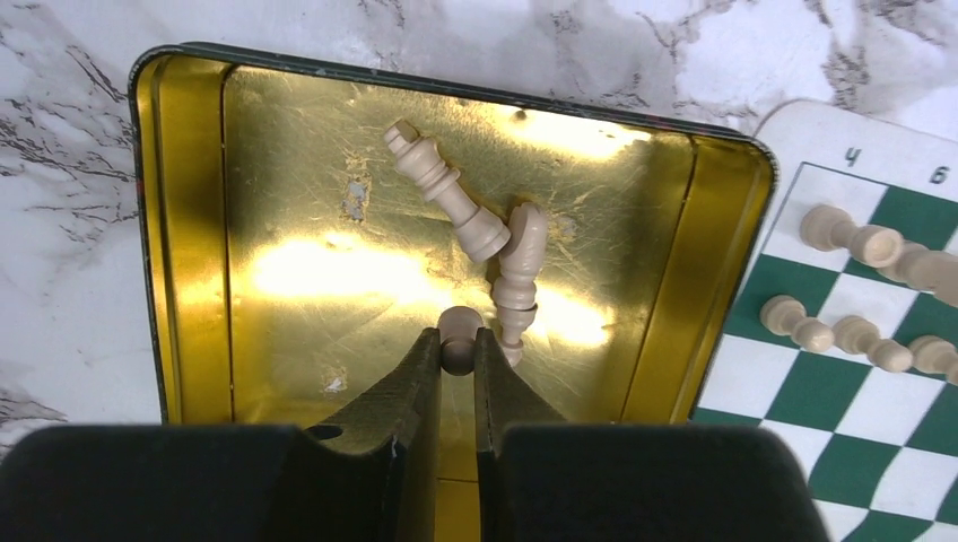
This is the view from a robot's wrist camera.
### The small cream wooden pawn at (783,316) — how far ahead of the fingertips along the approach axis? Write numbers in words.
three centimetres

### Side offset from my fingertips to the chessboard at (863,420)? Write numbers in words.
right: nineteen centimetres

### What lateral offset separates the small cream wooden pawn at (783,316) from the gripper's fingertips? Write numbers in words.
right: thirteen centimetres

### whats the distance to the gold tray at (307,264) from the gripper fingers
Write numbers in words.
eight centimetres

